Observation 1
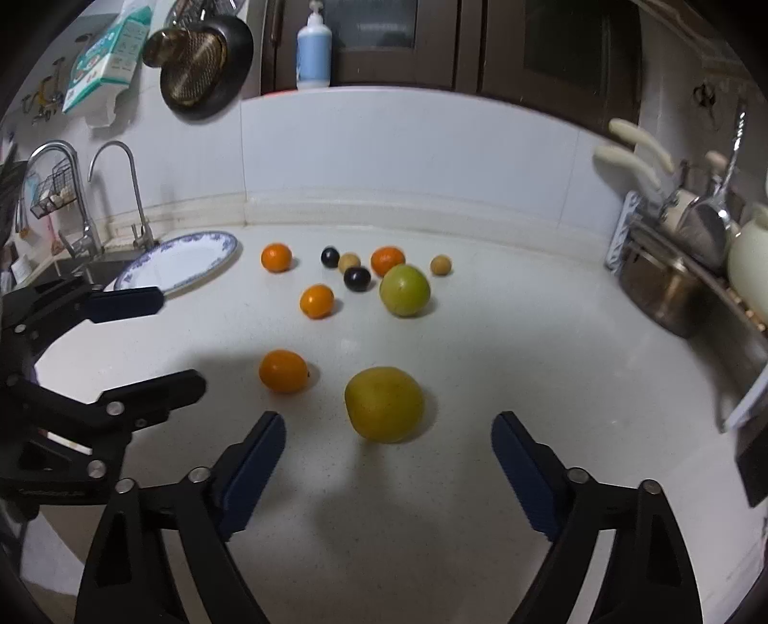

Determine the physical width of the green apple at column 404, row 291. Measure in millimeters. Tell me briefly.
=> My estimate is 50 mm.
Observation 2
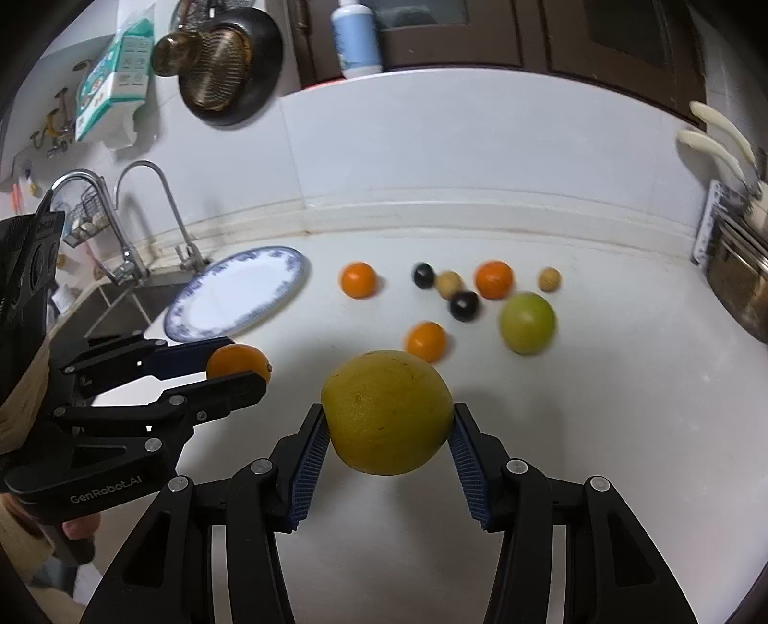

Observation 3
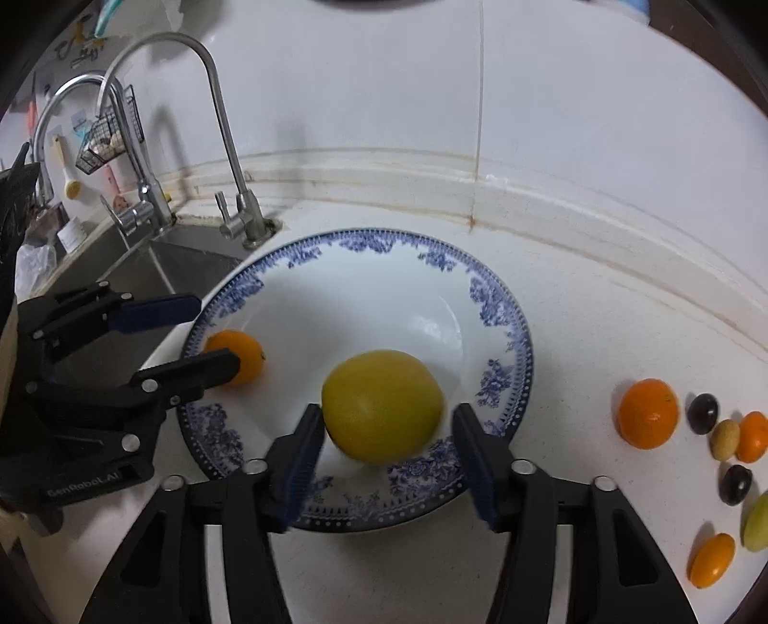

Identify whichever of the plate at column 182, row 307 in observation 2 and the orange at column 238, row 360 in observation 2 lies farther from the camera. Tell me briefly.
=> The plate lies farther out.
